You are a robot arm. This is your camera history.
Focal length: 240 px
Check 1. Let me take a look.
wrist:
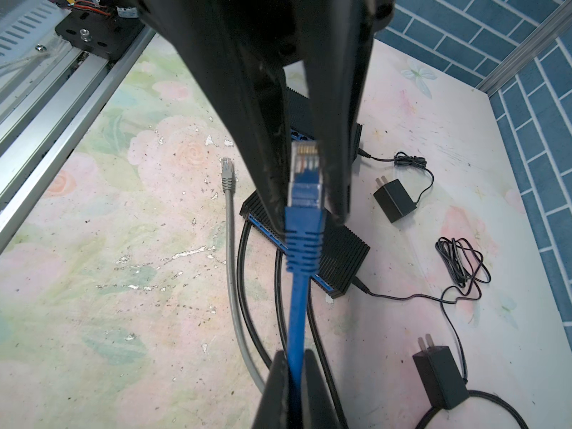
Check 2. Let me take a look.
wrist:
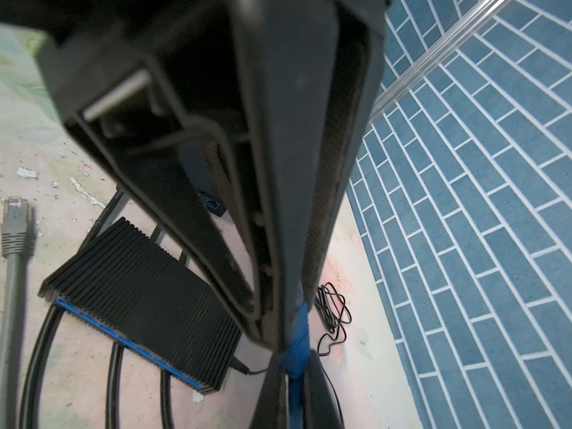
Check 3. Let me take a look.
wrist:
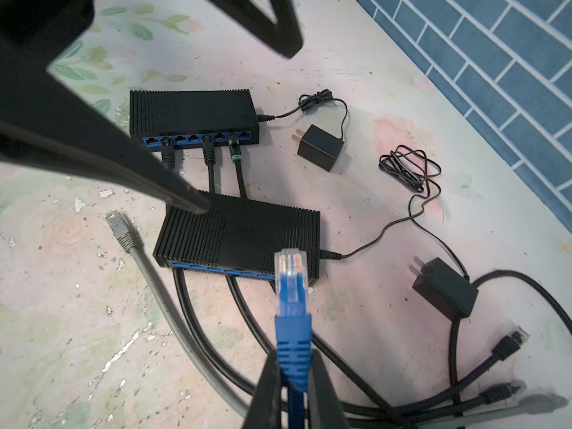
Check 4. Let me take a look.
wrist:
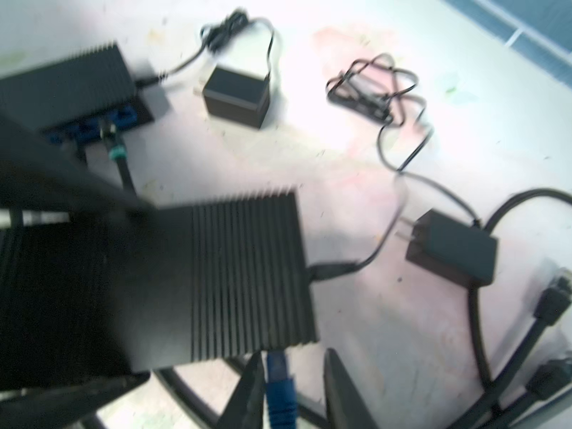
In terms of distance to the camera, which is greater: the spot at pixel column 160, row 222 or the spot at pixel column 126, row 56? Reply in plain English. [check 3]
The spot at pixel column 126, row 56 is farther.

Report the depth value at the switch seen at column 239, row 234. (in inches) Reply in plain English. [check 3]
It's roughly 8.6 in from the lens.

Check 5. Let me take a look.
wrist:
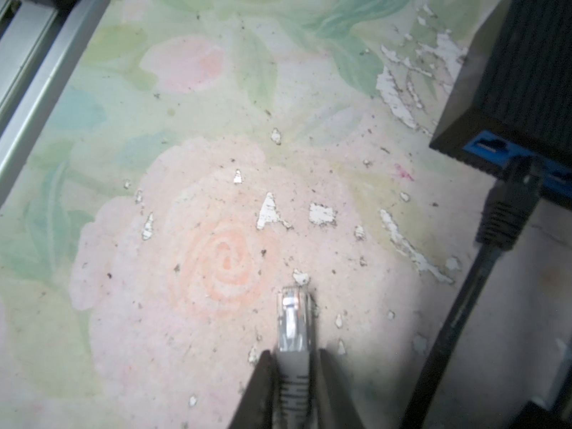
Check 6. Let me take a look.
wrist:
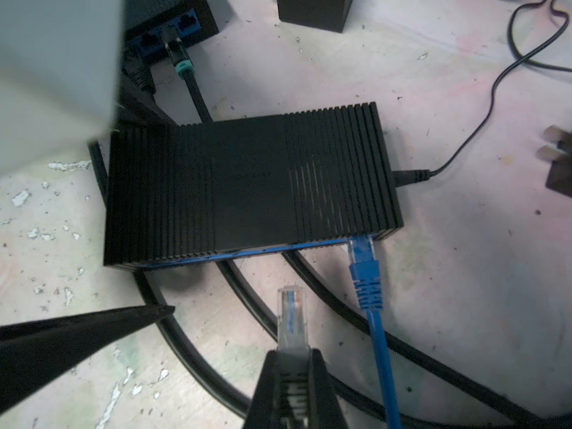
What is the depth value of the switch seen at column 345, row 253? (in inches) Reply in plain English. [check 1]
The camera is 10.6 in from the switch seen at column 345, row 253.

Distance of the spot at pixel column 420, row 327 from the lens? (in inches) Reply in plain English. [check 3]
That's 9.3 in.

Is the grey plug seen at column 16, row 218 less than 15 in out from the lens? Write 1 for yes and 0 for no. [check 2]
1

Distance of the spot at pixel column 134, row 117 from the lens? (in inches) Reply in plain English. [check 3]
The camera is 10.8 in from the spot at pixel column 134, row 117.

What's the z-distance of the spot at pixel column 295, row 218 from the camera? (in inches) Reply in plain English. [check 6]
The spot at pixel column 295, row 218 sits about 4.6 in away.

